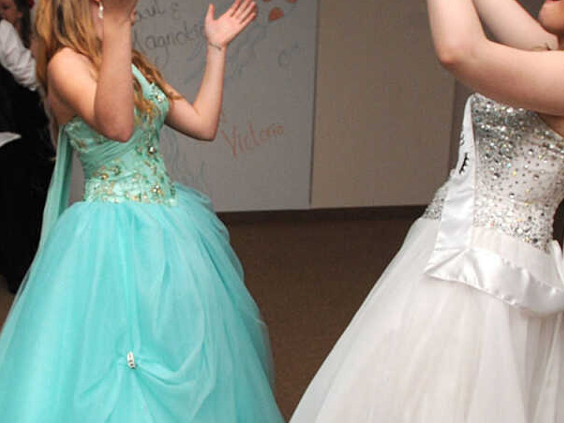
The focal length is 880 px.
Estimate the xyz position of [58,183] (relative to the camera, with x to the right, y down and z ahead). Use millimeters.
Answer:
(-536, -69, 2060)

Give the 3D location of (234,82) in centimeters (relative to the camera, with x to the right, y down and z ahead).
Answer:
(-32, -83, 577)

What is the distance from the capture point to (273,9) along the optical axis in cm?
580

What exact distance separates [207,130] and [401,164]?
4298mm

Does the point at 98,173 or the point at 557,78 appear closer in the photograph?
the point at 557,78

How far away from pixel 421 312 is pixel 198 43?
171 inches

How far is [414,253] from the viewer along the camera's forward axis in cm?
167

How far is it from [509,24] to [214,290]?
31.5 inches

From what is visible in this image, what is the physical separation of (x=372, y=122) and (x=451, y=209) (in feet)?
15.2

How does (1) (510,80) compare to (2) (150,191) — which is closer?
(1) (510,80)

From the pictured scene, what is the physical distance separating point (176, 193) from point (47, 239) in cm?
33

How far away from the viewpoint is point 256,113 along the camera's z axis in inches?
231

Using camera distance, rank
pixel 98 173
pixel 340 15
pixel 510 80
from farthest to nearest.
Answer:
pixel 340 15 → pixel 98 173 → pixel 510 80

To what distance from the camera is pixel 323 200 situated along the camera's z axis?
619 centimetres

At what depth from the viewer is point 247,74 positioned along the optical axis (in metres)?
5.79

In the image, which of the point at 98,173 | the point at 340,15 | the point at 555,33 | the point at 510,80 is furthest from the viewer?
the point at 340,15

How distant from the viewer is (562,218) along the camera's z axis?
21.6 ft

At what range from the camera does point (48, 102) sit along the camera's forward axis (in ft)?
6.55

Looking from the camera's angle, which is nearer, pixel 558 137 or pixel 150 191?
pixel 558 137

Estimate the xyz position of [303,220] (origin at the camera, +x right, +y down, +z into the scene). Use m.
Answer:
(0.13, 0.07, 6.13)

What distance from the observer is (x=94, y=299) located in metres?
1.83

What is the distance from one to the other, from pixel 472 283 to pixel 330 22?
460cm

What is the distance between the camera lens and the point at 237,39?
581 centimetres
